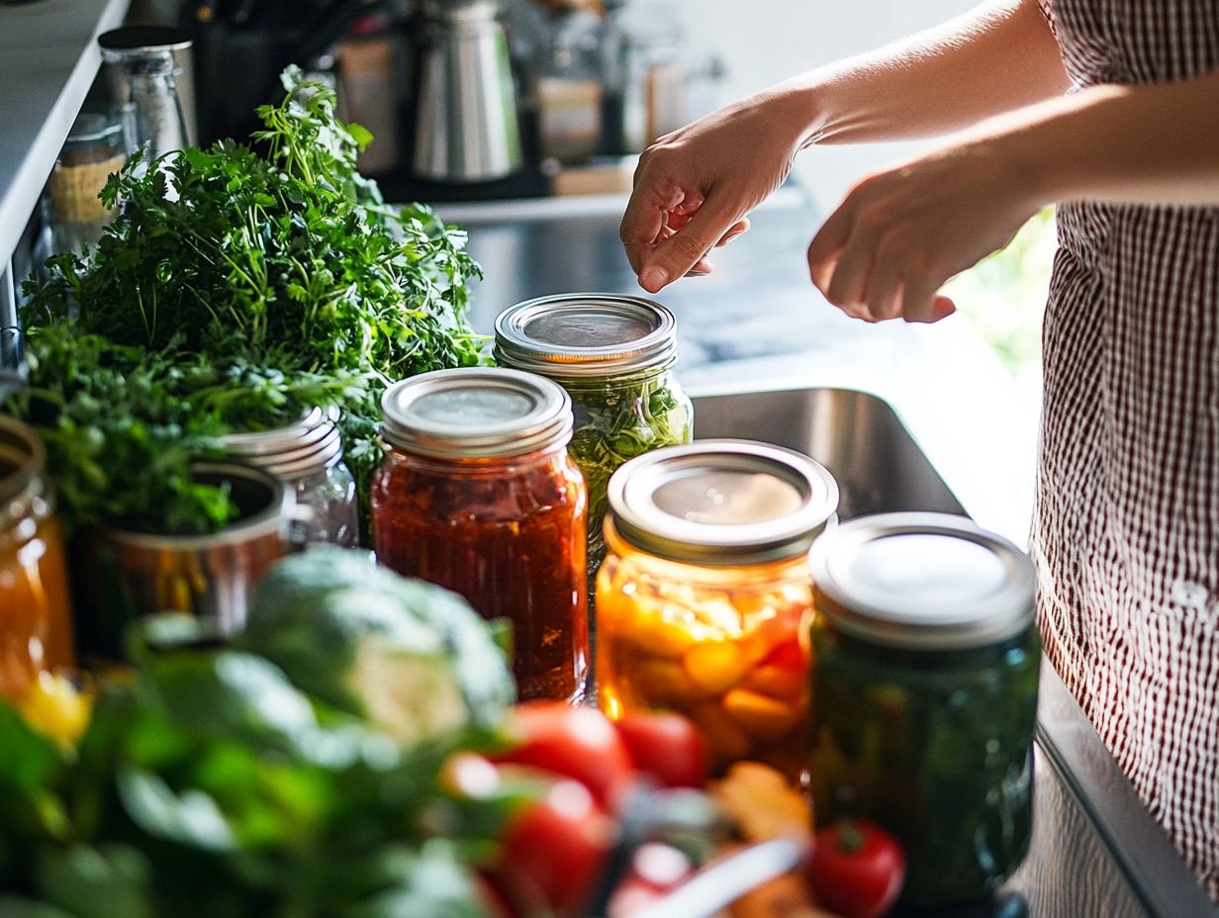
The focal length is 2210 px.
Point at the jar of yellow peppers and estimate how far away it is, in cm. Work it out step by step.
Pixel: (713, 594)
Edges: (708, 440), (720, 767)
Size in the image = √((720 − 708)² + (767 − 440)²) = 327 px
Actual size ≈ 13.0 cm
Depth = focal length × actual size / size in the image = 2210 × 13.0 / 327 = 87.9 cm
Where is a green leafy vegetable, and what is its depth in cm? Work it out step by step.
Pixel: (235, 314)
Edges: (48, 441), (421, 208)
Size in the image = √((421 − 48)² + (441 − 208)²) = 440 px
Actual size ≈ 19.6 cm
Depth = focal length × actual size / size in the image = 2210 × 19.6 / 440 = 98.4 cm
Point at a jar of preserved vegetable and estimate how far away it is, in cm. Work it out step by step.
Pixel: (928, 696)
Edges: (902, 513), (954, 897)
Size in the image = √((954 − 902)² + (897 − 513)²) = 388 px
Actual size ≈ 14.2 cm
Depth = focal length × actual size / size in the image = 2210 × 14.2 / 388 = 80.9 cm
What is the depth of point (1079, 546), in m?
1.060
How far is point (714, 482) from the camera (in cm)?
92.3
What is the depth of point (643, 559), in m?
0.882
